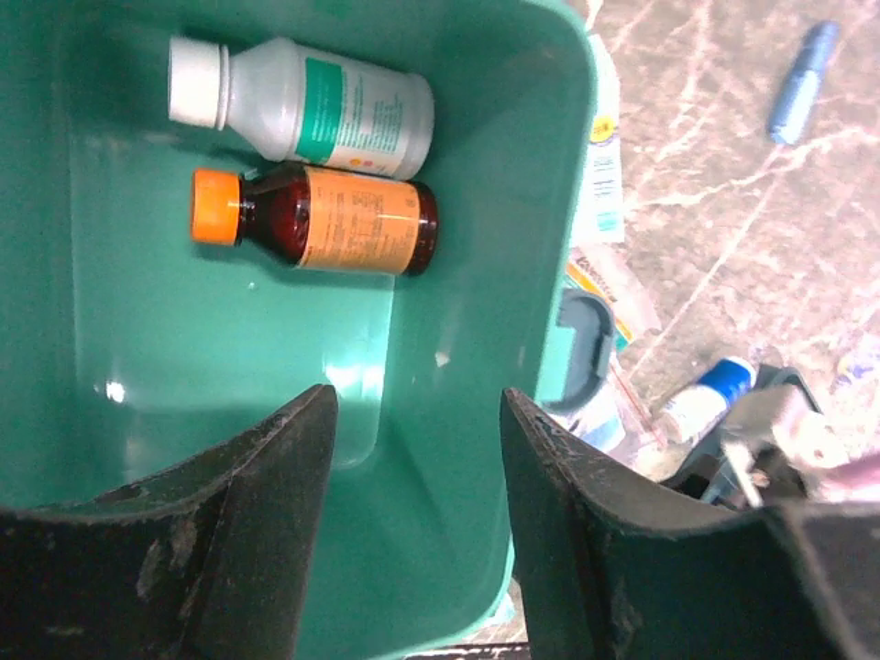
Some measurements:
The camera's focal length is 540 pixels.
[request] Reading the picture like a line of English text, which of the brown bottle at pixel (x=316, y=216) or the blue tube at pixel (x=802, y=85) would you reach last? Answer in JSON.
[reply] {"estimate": "the blue tube"}
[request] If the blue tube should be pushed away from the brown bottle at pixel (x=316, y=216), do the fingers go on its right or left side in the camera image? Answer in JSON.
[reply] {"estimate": "left"}
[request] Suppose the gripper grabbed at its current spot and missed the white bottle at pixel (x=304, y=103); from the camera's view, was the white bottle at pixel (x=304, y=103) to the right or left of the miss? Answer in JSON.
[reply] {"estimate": "left"}
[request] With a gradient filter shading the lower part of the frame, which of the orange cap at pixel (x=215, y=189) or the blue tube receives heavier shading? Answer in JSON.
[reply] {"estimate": "the orange cap"}
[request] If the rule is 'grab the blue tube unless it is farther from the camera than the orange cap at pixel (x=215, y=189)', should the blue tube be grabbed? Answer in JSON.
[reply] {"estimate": "no"}
